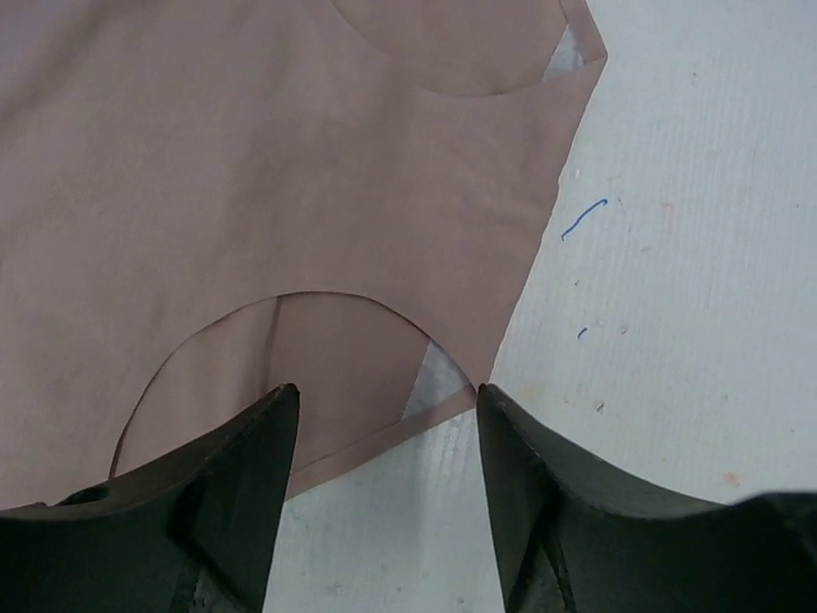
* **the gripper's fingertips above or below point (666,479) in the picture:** above
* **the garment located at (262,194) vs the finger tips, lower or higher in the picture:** higher
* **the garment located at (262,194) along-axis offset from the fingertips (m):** 0.064
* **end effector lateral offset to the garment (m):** 0.045 left
